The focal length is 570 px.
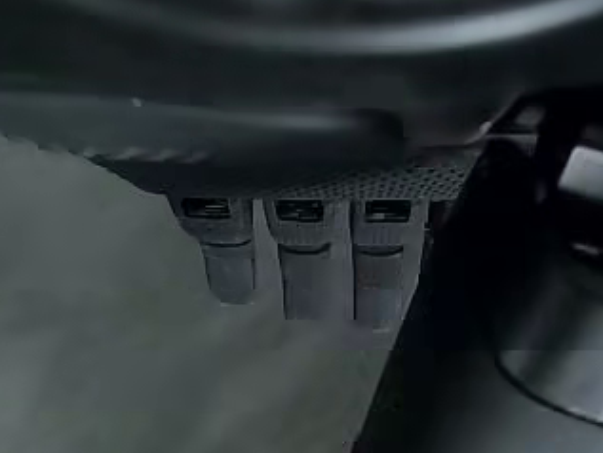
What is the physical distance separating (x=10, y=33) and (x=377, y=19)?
0.036 m

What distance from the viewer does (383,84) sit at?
5.7 cm

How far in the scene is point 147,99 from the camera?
63 mm

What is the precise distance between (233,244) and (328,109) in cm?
8.9

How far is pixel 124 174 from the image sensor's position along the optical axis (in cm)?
8.9

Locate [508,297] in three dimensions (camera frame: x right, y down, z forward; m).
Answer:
(0.021, 0.007, 0.056)

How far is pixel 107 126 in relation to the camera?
0.067m

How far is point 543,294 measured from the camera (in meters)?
0.053

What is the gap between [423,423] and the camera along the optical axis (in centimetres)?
6.6

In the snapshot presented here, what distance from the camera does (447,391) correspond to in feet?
0.206

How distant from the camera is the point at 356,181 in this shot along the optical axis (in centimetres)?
8.5

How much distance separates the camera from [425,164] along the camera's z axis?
0.077 m

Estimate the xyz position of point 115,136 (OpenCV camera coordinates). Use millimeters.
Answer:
(-21, -10, 69)

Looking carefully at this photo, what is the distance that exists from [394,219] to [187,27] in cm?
6.8

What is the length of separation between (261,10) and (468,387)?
0.043 m

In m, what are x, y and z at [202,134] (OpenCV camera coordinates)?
(-0.011, -0.010, 0.069)

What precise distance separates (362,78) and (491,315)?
27 millimetres

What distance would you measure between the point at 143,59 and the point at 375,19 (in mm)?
23
